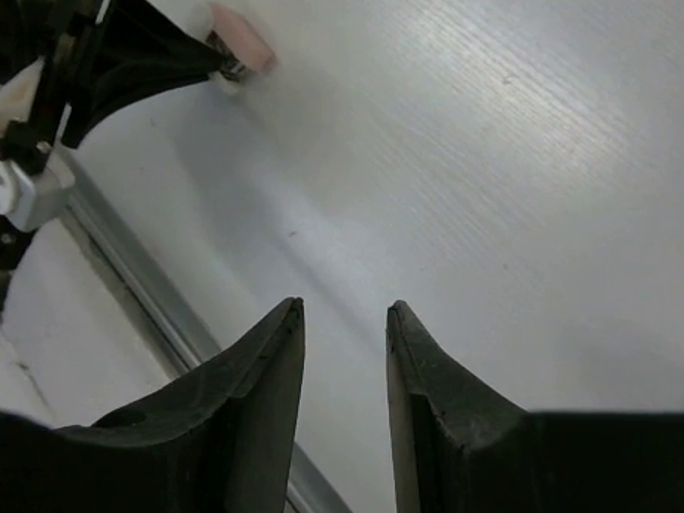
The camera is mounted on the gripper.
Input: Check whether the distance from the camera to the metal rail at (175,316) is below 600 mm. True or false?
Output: True.
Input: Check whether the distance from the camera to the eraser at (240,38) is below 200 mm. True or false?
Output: False.
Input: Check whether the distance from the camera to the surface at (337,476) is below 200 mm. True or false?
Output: False.
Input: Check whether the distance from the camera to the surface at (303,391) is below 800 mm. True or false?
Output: True.
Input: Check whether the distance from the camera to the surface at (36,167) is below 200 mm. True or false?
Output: False.
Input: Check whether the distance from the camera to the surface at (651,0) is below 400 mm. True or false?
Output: True.
